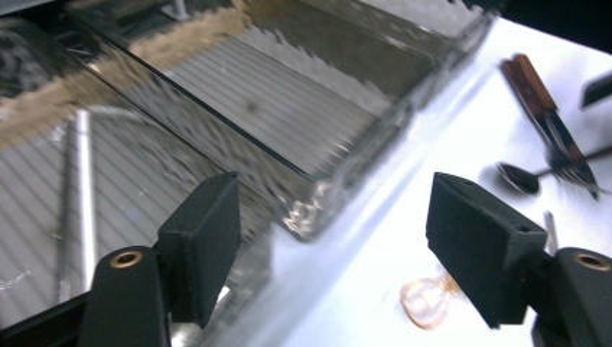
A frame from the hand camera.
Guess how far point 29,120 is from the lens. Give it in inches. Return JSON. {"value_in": 10.4}
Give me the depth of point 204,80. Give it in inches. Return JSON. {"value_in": 12.7}
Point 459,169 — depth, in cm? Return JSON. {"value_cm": 27.1}
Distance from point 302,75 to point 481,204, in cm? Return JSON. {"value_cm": 28.4}
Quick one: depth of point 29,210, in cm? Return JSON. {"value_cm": 21.8}
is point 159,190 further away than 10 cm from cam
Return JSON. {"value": true}
